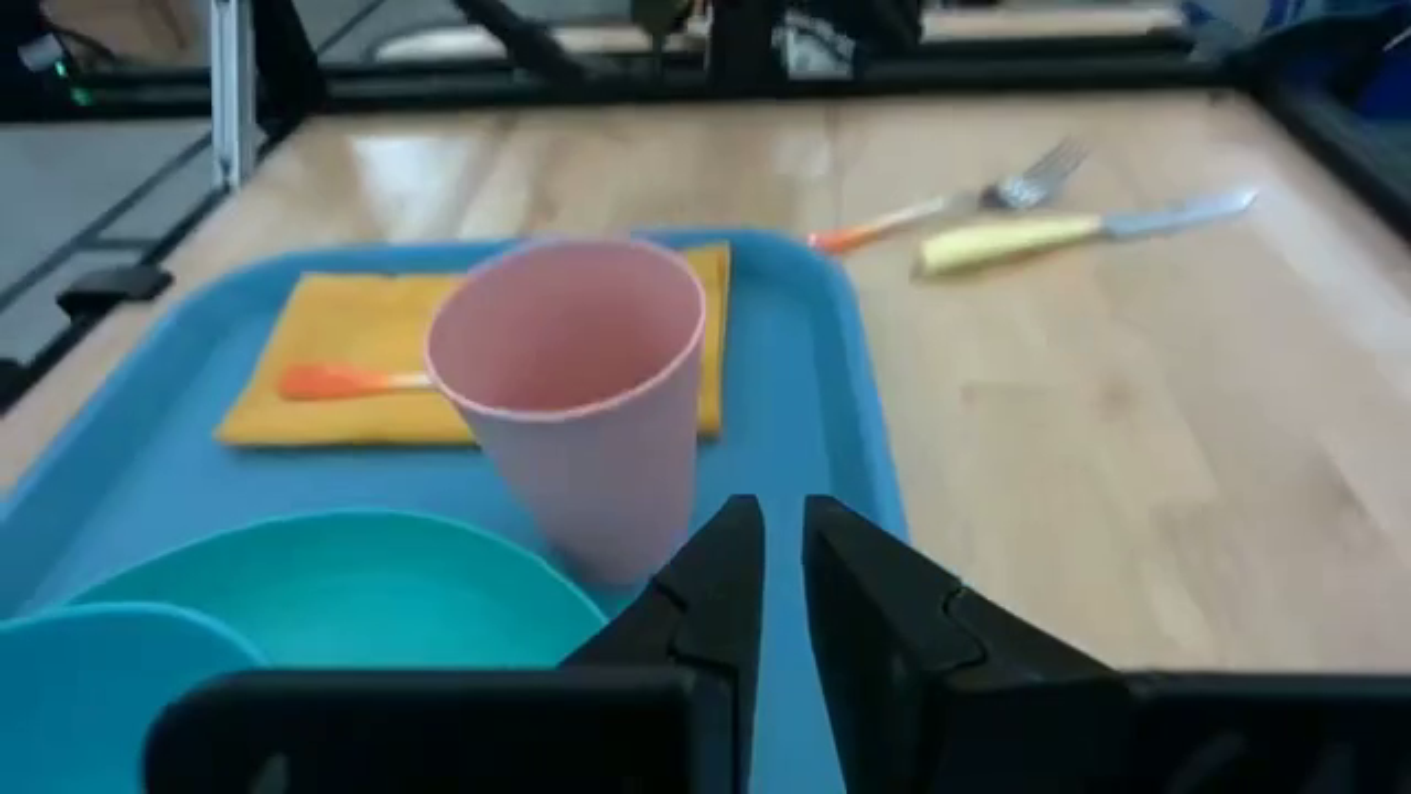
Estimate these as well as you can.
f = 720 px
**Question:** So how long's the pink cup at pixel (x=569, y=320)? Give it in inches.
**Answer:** 3.9 inches

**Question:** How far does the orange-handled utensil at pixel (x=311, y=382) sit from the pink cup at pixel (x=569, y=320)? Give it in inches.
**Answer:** 6.8 inches

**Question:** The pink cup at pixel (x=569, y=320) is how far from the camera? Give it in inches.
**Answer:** 9.7 inches

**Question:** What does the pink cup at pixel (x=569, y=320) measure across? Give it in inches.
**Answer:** 2.8 inches

